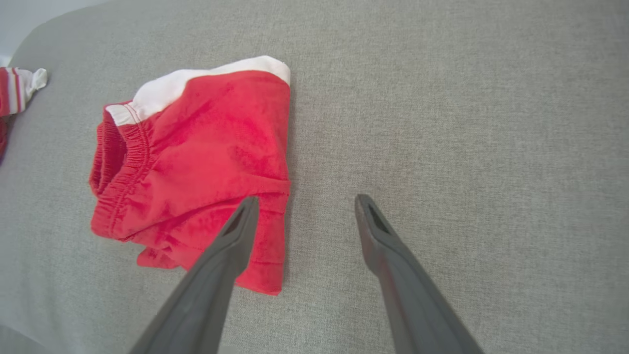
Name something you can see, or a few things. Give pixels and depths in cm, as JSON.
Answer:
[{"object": "red shorts", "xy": [197, 157], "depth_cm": 16.3}]

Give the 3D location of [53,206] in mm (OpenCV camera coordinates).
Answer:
(-298, 13, 259)

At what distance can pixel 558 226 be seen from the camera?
0.147 metres

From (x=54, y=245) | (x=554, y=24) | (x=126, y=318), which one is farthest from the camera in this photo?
(x=54, y=245)

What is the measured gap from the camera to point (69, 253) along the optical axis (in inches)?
9.66

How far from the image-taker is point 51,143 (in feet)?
0.901

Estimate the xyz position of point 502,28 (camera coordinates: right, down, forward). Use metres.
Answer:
(0.143, -0.128, 0.176)

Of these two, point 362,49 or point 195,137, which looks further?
point 362,49

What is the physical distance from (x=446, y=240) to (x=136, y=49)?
0.372 m

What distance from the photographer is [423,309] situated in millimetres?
61

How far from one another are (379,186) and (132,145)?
0.641 ft

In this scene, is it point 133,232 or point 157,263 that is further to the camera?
point 157,263

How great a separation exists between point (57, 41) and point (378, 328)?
21.91 inches

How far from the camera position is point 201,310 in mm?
61

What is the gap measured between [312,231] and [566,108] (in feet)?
0.644

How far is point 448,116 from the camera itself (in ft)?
0.567

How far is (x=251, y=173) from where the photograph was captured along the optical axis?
0.156m

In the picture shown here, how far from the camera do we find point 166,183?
0.542 ft
